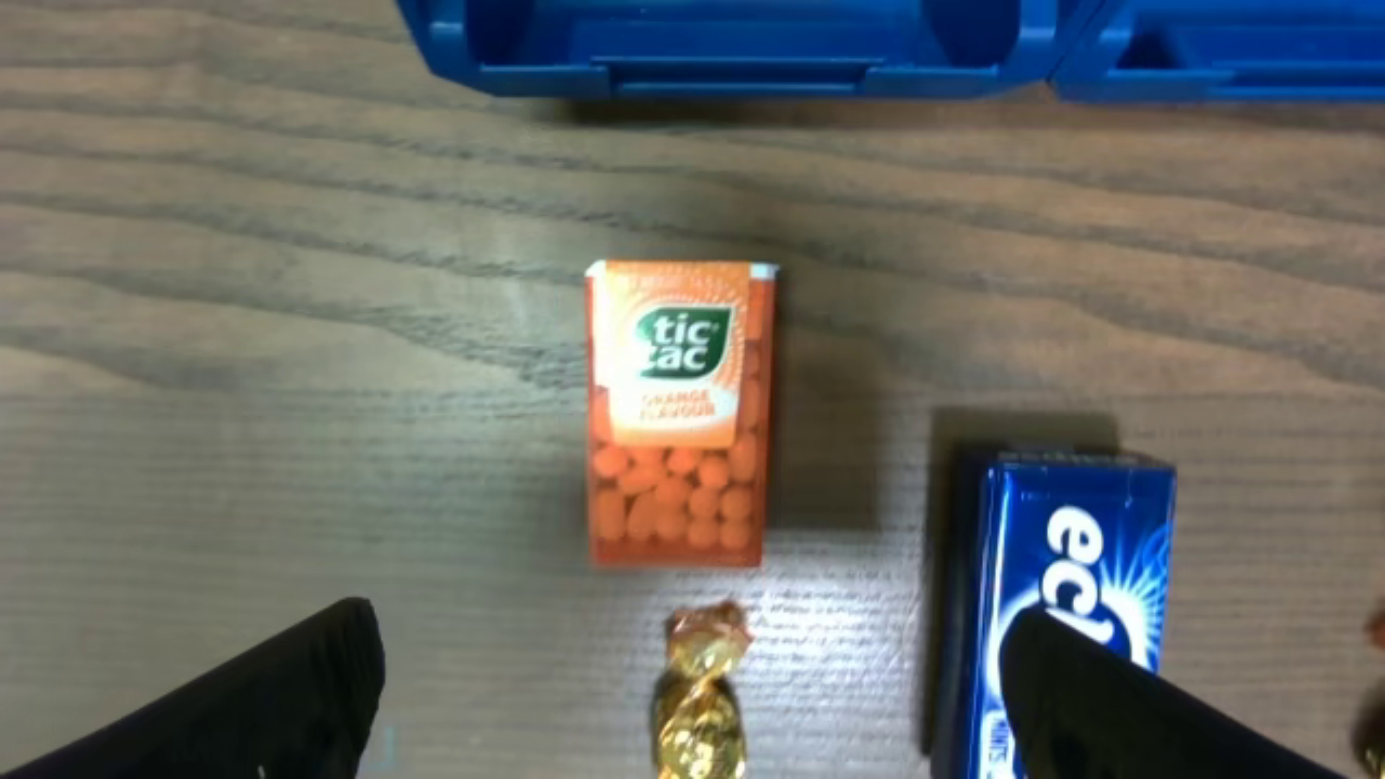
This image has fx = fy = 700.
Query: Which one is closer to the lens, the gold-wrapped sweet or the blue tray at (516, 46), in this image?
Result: The blue tray
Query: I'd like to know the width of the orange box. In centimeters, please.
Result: 4 cm
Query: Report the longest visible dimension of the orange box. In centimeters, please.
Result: 6 cm
